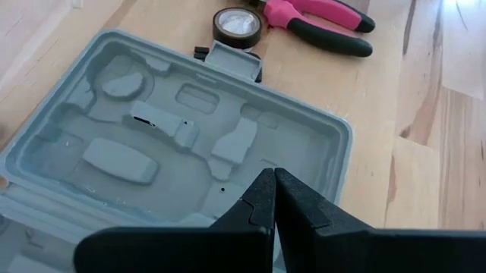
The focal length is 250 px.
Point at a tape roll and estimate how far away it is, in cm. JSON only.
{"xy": [237, 22], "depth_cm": 22.4}
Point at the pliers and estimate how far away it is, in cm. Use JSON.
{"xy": [338, 42], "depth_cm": 23.1}
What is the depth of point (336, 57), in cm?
23.9
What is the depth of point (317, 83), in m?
0.225
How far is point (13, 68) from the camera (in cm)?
19.0
